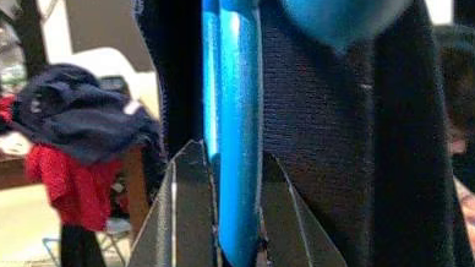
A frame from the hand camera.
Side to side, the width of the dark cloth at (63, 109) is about 145 mm.
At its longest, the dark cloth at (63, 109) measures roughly 234 mm.
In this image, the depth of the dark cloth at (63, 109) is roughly 953 mm.
